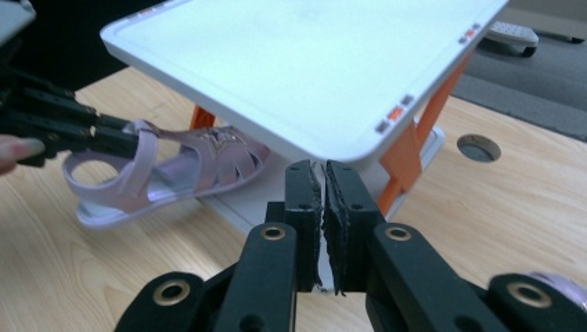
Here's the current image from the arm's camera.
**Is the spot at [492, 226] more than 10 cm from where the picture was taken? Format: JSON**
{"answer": true}

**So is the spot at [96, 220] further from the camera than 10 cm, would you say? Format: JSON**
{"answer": true}

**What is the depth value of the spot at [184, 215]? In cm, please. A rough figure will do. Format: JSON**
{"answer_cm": 32}

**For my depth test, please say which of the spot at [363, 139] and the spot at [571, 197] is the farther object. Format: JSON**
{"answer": "spot at [571, 197]"}

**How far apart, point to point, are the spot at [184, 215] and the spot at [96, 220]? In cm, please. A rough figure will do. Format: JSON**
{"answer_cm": 8}

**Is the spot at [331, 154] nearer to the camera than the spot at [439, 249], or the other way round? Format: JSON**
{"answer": "spot at [331, 154]"}

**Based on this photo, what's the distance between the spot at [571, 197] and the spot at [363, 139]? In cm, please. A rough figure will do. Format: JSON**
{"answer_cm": 31}

